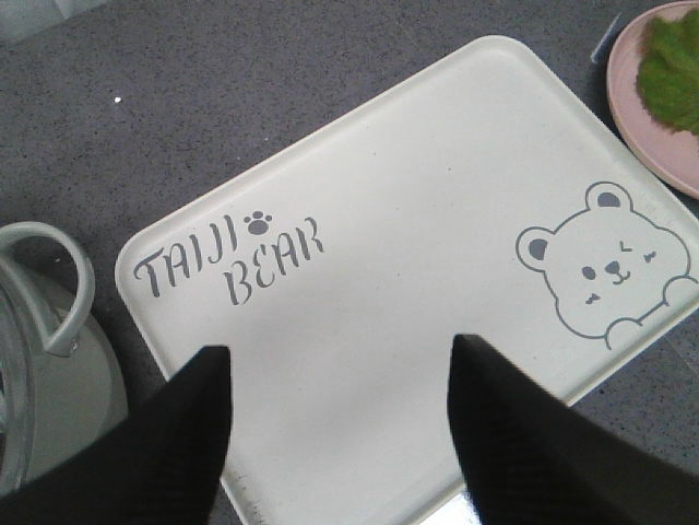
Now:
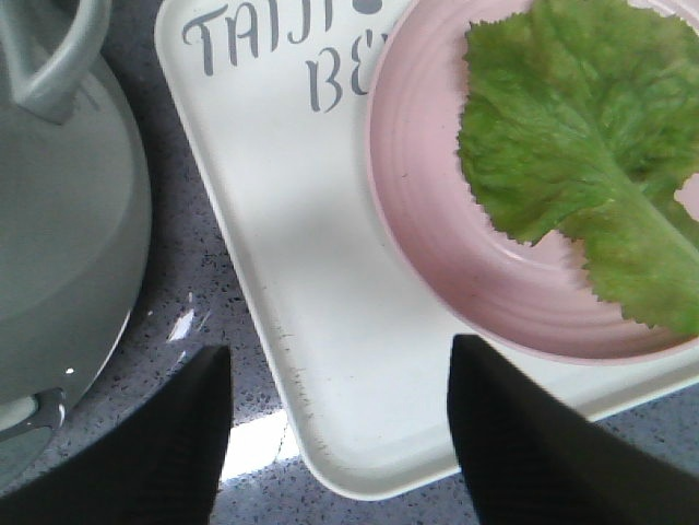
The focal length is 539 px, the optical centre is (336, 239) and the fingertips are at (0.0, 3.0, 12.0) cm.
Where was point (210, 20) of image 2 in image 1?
[152, 259]
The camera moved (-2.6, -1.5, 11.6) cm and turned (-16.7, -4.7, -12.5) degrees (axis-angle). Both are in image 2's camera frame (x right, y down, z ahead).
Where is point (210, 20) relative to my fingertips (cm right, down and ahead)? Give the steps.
In image 1: (152, 259)
Lens distortion: small
Corrected for the turn = (152, 259) rotated by (16.7, 4.7, 12.5) degrees = (211, 64)
Shift in y = 64 - 20 = 44 px
Pixels from centre = 64 - 239 = -175 px
Depth = (focal length × move down - pixels from centre × move ahead) / shift = (539 × (-1.5) - (-175) × 11.6) / 44 = (-808.5 - (-2030)) / 44 = 1221.5 / 44 = 27.8 cm
Right of the camera ≈ -6.4 cm
Down from the camera ≈ -11.1 cm
Offset = (right, down, depth) - fingertips = (-6.4, -11.1, 27.8) - (0.0, 3.0, 12.0) = (-6.4, -14.1, 15.8) cm
Between the fingers? no
